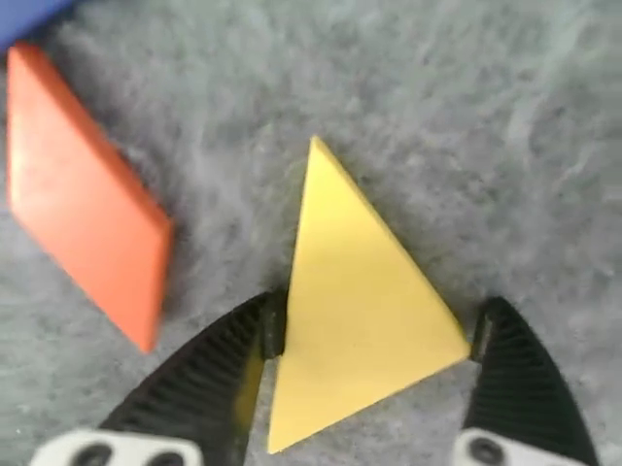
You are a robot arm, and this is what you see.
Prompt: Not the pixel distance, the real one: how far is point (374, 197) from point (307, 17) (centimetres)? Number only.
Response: 4

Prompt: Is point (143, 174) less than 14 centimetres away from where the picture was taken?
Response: Yes

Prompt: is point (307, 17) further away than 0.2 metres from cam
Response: No

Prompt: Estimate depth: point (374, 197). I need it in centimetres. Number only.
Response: 10

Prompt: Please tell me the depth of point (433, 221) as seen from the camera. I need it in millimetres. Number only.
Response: 106

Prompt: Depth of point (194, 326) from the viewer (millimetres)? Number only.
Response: 124

